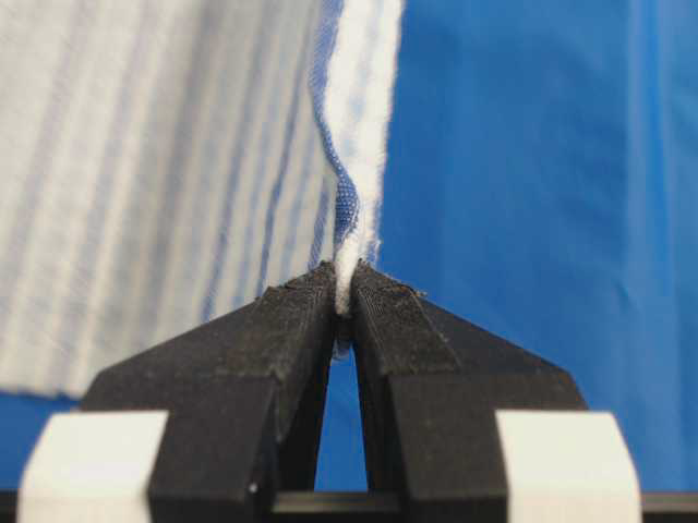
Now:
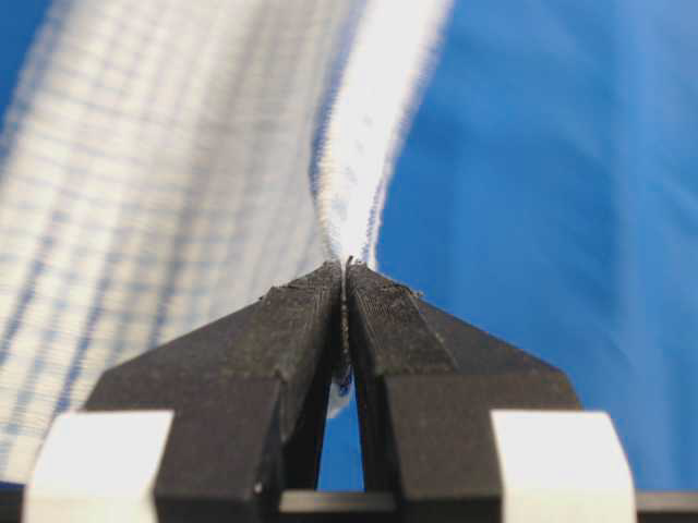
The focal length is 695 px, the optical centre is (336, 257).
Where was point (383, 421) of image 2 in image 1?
on the gripper
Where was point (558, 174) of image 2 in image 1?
[558, 85]
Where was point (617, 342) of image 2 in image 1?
[615, 280]
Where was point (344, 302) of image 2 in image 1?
moved
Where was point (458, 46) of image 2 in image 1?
out of view
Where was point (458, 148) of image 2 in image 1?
[445, 53]
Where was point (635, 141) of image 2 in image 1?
[647, 44]
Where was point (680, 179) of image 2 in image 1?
[694, 90]
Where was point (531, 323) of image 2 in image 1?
[521, 259]
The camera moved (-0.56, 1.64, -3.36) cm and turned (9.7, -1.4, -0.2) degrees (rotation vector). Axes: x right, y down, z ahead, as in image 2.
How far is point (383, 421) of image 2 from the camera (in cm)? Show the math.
In image 1: it moves with the camera, so can't triangulate
Depth by eye ≈ 9.1 cm
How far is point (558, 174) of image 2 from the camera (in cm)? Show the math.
In image 1: (558, 85)
Lens distortion: small
With the camera's turn undone = (558, 85) rotated by (-9.7, 1.4, 0.2) degrees = (571, 206)
Parallax in y = 206 - 174 = 32 px
Pixels from centre = 206 - 257 = -51 px
Depth = (focal length × move down - pixels from centre × move ahead) / parallax = (695 × 1.64 - (-51) × (-3.36)) / 32 = (1139.8 - 171.36) / 32 = 968.44 / 32 = 30.3 cm
